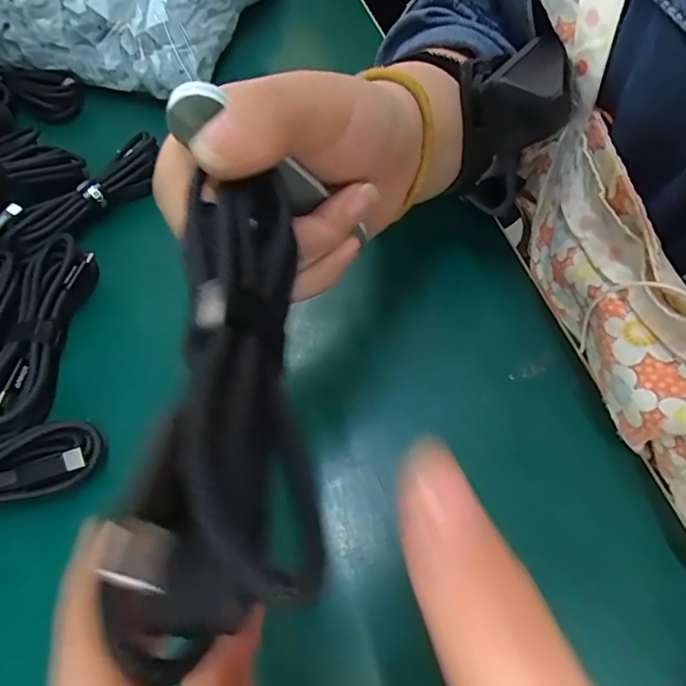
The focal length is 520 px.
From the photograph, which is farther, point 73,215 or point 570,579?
point 73,215

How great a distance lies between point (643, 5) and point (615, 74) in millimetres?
27

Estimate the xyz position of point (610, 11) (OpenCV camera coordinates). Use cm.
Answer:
(11.2, -14.0, 21.4)

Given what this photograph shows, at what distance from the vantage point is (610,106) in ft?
0.727

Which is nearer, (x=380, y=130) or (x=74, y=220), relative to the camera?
(x=380, y=130)

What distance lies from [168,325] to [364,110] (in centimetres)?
19.2

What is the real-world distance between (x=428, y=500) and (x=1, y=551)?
7.99 inches

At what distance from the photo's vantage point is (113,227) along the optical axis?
311 mm

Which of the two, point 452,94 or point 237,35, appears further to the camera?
point 237,35

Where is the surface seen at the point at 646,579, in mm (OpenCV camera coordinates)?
(116, 89, 220)

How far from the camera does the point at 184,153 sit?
0.148 m

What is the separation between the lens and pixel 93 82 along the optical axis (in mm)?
374

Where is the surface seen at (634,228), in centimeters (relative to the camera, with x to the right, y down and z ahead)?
(11.4, -4.6, 21.0)

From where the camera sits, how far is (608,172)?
0.215 metres

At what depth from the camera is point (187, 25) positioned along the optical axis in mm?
344

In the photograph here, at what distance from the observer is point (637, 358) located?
0.678 feet

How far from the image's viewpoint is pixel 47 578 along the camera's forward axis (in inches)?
8.29

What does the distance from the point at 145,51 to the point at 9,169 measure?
0.138 metres

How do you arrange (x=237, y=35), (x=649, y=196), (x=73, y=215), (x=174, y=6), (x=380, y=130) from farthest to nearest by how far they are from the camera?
(x=237, y=35) → (x=174, y=6) → (x=73, y=215) → (x=649, y=196) → (x=380, y=130)

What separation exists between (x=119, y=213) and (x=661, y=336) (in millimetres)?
292

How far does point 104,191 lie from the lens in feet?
0.985

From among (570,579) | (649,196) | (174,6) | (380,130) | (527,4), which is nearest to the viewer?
(380,130)

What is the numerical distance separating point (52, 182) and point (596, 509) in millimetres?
335
